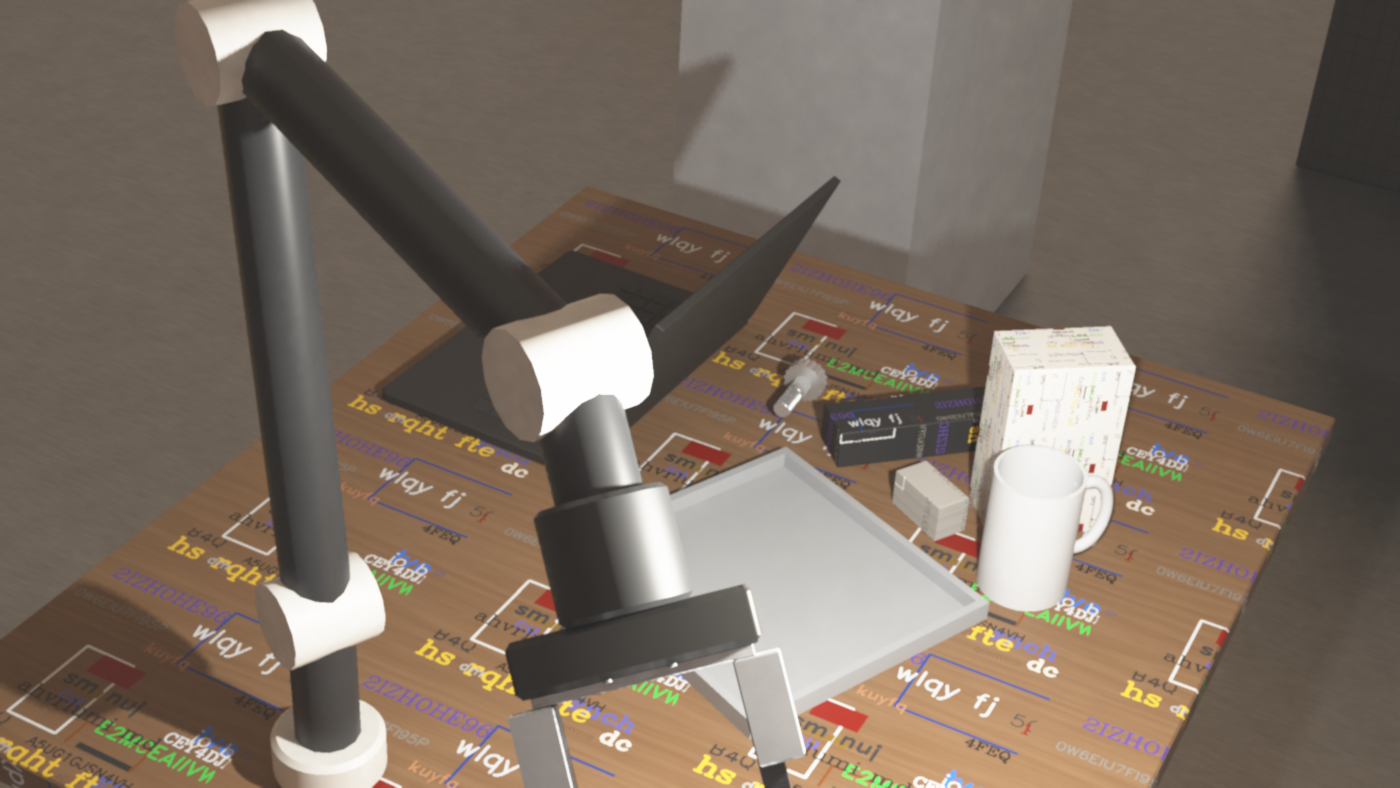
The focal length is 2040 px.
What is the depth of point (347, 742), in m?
1.420
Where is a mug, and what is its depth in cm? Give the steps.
Location: (1036, 526)
Endpoints: (1032, 610), (1059, 450)
Apparent size = √((1059 - 1032)² + (610 - 450)²) = 162 px
Real size ≈ 13.0 cm
Distance = focal length · real size / apparent size = 2040 · 13.0 / 162 = 163.7 cm
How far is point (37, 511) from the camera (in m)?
2.776
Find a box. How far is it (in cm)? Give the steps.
Location: (903, 426)
Endpoints: (901, 395), (908, 458)
Apparent size = √((908 - 901)² + (458 - 395)²) = 63 px
Real size ≈ 5.7 cm
Distance = focal length · real size / apparent size = 2040 · 5.7 / 63 = 184.6 cm
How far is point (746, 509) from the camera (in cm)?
172.5
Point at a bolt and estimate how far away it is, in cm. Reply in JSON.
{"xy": [801, 385], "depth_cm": 184.4}
